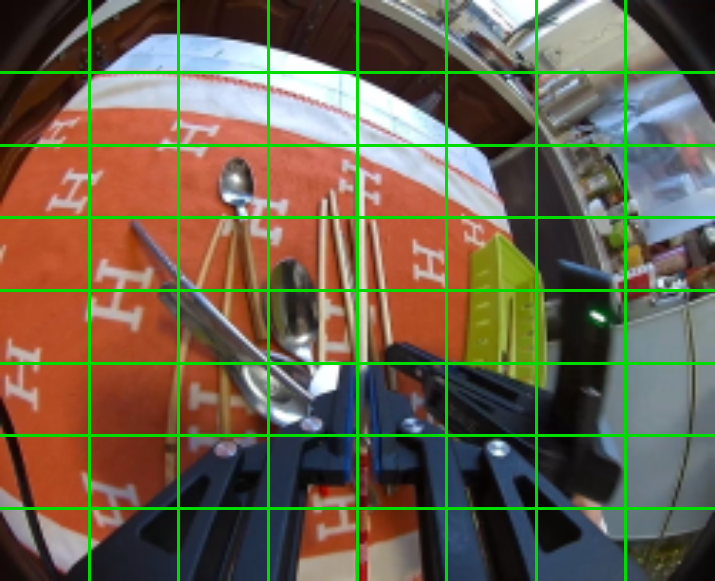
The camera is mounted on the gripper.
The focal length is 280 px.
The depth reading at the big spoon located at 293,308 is 173 millimeters.
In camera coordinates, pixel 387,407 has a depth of 92 millimeters.
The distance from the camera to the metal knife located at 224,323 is 143 millimeters.
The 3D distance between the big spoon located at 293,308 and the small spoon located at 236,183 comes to 109 millimeters.
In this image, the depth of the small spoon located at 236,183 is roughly 183 millimeters.
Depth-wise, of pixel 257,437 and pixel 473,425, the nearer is pixel 473,425.
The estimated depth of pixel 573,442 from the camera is 82 millimeters.
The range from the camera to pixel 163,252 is 152 millimeters.
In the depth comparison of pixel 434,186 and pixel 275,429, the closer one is pixel 275,429.
